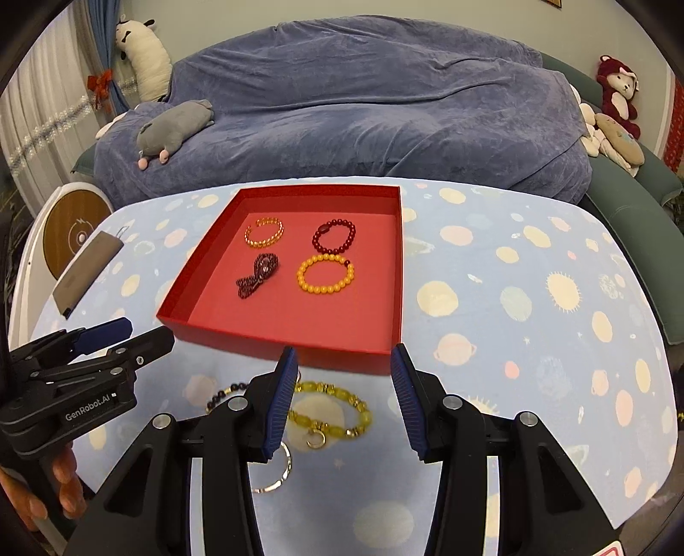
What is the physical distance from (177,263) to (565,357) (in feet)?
1.784

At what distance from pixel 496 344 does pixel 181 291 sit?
13.83 inches

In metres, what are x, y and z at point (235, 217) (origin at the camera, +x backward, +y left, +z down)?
(-0.368, 0.163, -0.107)

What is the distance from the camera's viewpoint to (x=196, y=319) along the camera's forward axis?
0.924 ft

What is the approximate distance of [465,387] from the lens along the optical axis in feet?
0.715

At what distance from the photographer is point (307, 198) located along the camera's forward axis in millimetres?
373

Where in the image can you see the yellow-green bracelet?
(338, 391)

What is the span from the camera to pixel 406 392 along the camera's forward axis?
92 mm

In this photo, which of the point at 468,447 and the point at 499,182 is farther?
the point at 499,182

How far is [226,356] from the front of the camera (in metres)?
0.253

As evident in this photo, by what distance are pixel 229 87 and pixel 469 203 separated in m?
1.374

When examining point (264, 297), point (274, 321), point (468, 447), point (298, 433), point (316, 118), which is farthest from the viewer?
point (316, 118)

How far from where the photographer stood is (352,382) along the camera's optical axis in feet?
0.766

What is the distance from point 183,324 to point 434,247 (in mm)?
307

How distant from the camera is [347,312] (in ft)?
0.910

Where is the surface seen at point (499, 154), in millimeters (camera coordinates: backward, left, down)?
(-722, -545, -465)

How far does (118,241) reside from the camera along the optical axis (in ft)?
1.292

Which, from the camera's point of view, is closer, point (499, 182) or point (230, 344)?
point (230, 344)
